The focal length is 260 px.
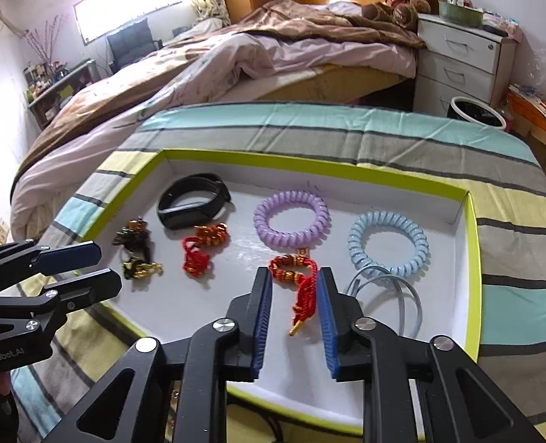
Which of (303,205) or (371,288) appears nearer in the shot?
(371,288)

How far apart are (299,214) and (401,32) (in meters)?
1.141

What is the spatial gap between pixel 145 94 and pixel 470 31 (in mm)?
1208

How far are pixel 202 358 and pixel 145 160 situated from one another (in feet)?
0.988

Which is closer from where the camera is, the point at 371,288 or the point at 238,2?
the point at 371,288

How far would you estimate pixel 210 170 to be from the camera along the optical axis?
22.9 centimetres

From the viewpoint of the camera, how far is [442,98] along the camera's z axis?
872mm

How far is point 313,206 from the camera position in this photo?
187 millimetres

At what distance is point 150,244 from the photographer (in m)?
0.199

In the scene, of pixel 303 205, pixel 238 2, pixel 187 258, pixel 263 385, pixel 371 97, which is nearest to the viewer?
pixel 263 385

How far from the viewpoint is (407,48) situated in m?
0.794

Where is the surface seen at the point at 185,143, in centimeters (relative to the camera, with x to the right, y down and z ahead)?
(-11.2, -9.7, 30.2)

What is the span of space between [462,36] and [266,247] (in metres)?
1.110

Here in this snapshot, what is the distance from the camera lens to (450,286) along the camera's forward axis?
0.421 feet

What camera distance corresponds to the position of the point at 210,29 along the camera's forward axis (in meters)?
1.905

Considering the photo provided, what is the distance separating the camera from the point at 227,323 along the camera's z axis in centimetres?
7.9

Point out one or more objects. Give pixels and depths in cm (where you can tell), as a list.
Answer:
- bin [478, 113]: 70.9 cm
- purple coil band [292, 215]
- light blue coil band [388, 244]
- black wristband [194, 201]
- light blue hoop [394, 290]
- red cord bracelet [196, 254]

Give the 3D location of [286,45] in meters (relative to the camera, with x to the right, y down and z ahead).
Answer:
(0.035, -0.608, 0.741)
